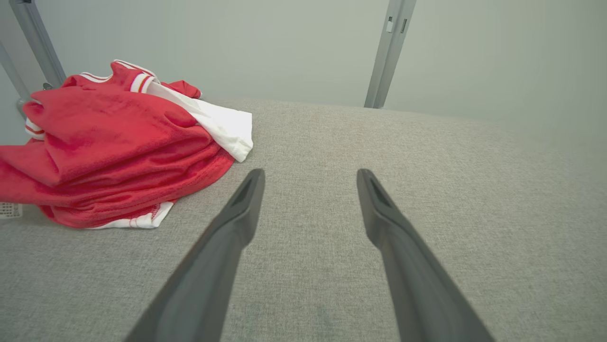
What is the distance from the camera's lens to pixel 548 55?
0.651 meters

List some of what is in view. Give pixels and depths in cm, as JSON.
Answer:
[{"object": "white sleeve", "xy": [223, 126], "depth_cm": 25.7}, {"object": "garment", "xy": [109, 142], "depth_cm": 18.5}]

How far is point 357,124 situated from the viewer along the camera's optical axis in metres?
0.374

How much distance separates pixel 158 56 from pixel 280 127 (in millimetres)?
578

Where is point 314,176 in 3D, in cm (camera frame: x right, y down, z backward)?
(1.3, 1.4, -26.0)

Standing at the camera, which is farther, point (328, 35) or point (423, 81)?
point (423, 81)

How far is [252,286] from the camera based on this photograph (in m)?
0.170

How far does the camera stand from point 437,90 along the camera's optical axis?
2.403 ft

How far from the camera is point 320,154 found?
0.293 meters

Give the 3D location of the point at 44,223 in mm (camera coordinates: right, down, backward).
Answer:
(-229, 53, -193)

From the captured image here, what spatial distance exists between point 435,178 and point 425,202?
48mm

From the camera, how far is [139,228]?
197 mm

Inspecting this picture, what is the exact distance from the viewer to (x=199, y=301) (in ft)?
0.186

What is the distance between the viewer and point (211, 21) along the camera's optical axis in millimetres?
618

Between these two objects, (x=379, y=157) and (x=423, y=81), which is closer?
(x=379, y=157)

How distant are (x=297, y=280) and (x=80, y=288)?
15.7 cm

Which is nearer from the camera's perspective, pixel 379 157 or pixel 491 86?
pixel 379 157

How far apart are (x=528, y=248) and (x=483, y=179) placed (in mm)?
94
